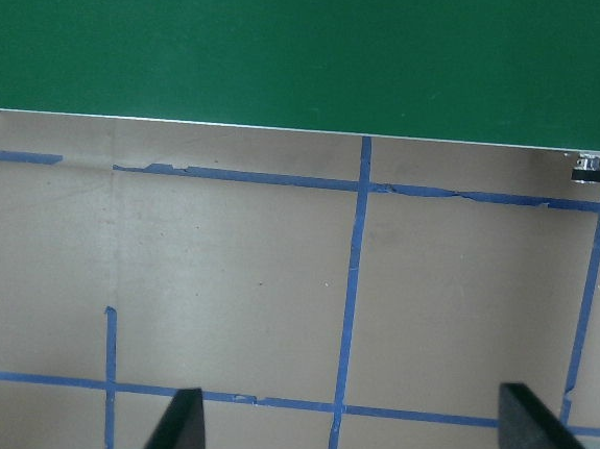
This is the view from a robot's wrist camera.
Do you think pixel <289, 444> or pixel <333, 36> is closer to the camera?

pixel <333, 36>

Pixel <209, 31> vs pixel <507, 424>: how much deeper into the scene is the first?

257 mm

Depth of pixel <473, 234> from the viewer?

482 mm

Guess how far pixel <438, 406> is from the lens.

515 mm

